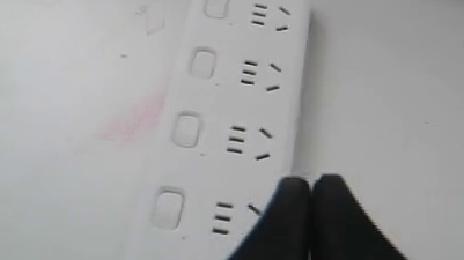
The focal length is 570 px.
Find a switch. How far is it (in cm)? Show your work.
Position in the image: (186, 132)
Edge pixels: (183, 146), (191, 113)
Apparent size = sqrt((191 - 183)^2 + (146 - 113)^2) = 34 px
Physical size: about 1.7 cm
Depth = focal length * physical size / apparent size = 570 * 1.7 / 34 = 28.5 cm
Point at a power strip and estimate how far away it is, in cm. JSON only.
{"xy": [225, 134], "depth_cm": 28.3}
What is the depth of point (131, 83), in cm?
32.6
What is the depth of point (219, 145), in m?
0.280
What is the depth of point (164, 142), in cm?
27.5
